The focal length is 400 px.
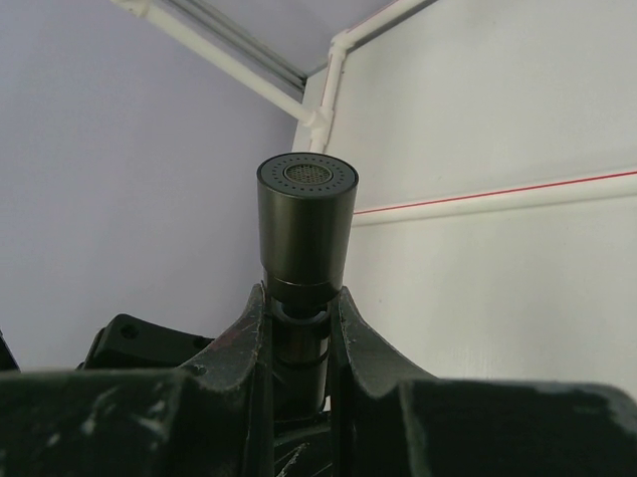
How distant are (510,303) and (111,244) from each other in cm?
59.9

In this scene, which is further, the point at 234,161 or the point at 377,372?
the point at 234,161

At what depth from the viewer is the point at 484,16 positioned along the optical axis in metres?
0.538

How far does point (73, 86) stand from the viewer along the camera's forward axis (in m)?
0.628

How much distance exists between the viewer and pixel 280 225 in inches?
4.20

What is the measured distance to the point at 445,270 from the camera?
460 millimetres

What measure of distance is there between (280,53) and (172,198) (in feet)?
1.324

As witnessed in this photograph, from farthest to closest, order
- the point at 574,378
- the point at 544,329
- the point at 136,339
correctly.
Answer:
1. the point at 544,329
2. the point at 574,378
3. the point at 136,339

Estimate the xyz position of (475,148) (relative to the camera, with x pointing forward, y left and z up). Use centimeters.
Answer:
(48.3, -19.4, 11.1)

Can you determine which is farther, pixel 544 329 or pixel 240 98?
pixel 240 98

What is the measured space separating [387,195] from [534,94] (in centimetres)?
21.8

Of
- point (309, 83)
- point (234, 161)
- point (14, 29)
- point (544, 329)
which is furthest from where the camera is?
point (309, 83)

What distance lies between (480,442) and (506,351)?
0.401 meters

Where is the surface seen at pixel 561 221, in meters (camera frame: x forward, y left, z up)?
(0.381, -0.237, 0.017)

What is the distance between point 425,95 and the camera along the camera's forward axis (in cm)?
57.6

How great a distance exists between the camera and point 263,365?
79 millimetres

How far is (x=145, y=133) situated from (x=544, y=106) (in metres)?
0.618

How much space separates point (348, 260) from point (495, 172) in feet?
0.778

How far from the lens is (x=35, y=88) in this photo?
0.596 meters

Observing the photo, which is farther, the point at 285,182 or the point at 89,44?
the point at 89,44

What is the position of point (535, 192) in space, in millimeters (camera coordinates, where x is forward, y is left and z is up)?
(389, -215, 46)

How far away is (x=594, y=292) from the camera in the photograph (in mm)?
342

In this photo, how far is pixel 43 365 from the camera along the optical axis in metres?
0.580
